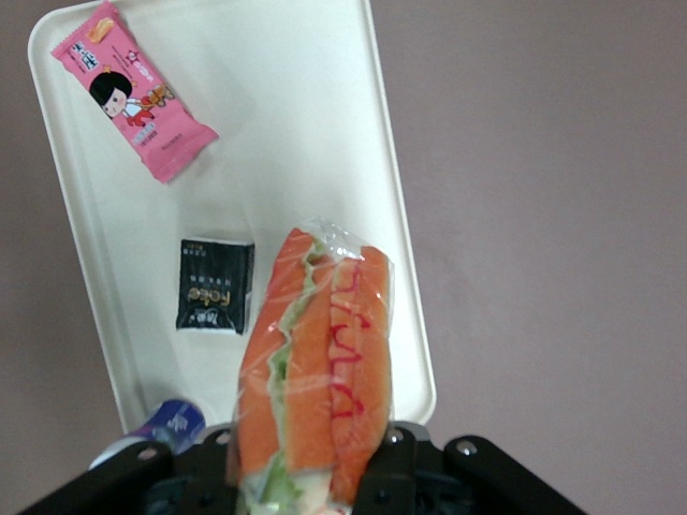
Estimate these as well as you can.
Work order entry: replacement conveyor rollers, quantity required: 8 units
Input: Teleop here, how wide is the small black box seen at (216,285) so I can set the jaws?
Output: 54mm
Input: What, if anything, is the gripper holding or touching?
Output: A plastic-wrapped sandwich
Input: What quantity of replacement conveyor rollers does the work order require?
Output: The work order requires 8 units.
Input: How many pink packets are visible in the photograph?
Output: One pink packet
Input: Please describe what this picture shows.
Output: A black gripper is at a wrapped orange and green food item above a pale tray holding a pink snack packet and a small black packet, with a blue and white object near the tray's lower edge, all on a plain brownish surface.
